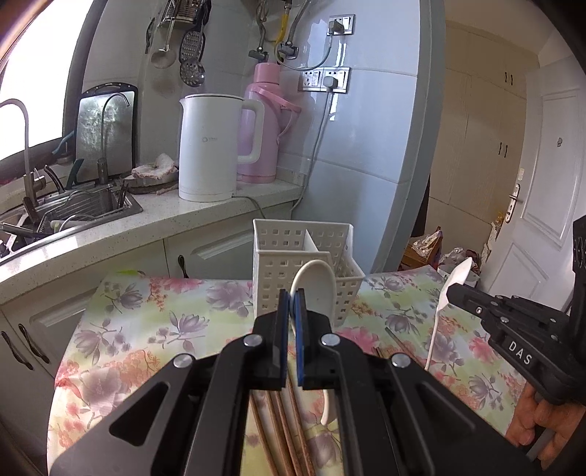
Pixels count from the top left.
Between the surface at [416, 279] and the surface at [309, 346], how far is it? 52.5 cm
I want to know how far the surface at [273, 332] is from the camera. 8.8 cm
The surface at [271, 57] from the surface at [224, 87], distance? 21.5 cm
